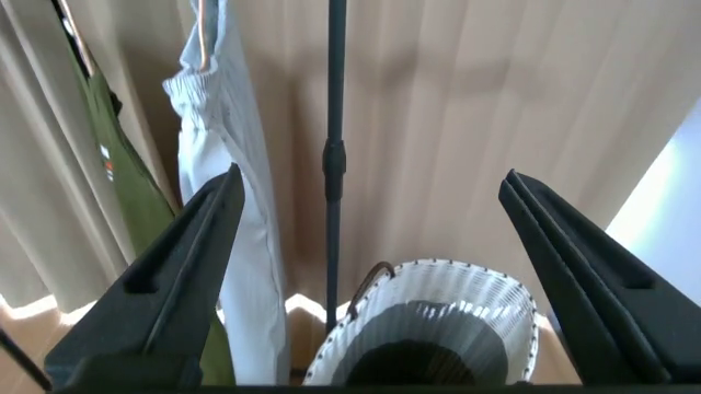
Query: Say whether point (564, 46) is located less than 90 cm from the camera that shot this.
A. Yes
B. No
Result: A
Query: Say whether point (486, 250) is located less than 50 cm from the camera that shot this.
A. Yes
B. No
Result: B
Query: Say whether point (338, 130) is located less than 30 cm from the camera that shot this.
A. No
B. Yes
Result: A
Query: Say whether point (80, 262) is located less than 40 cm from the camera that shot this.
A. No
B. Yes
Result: A
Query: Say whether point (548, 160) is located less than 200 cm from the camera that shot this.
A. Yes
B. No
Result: A
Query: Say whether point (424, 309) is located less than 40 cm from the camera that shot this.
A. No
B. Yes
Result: A
